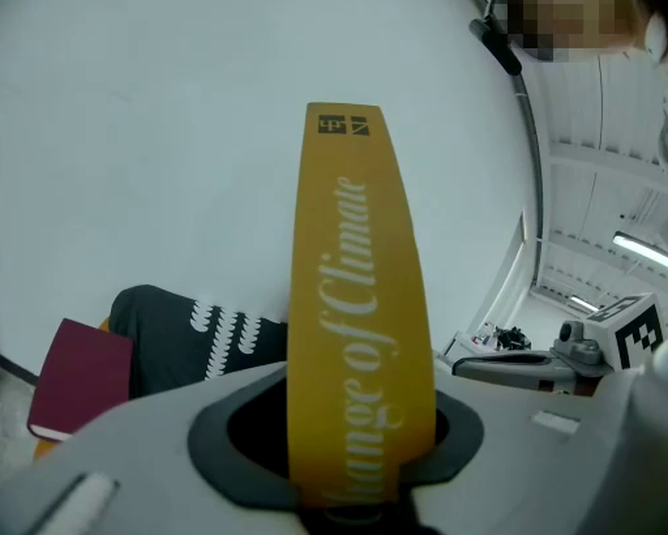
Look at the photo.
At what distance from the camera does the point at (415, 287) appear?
3.1 inches

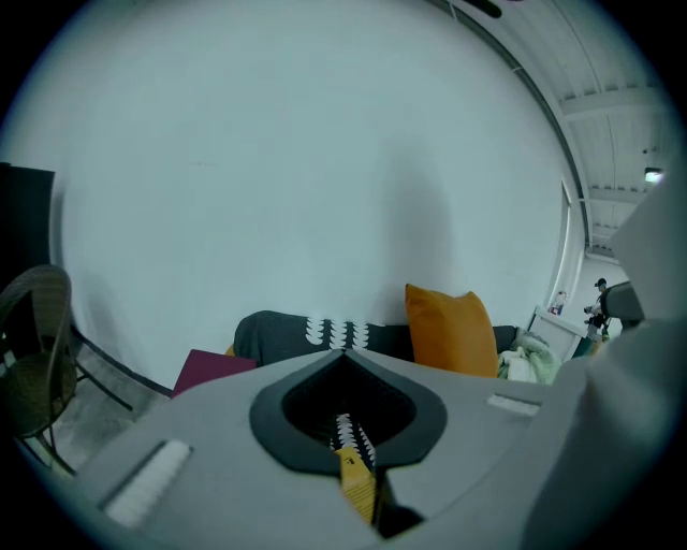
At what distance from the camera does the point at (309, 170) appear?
14.4 inches

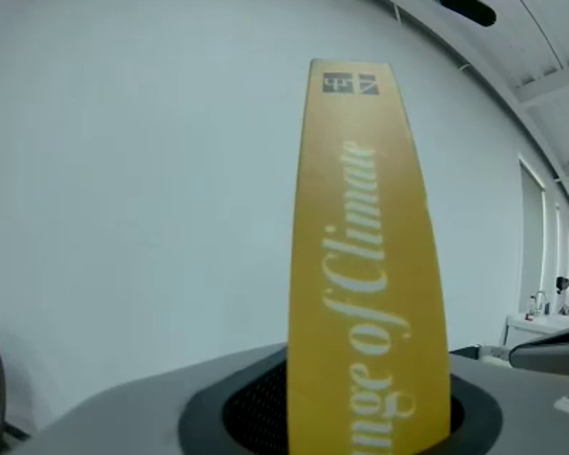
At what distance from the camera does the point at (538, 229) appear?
56.8 inches

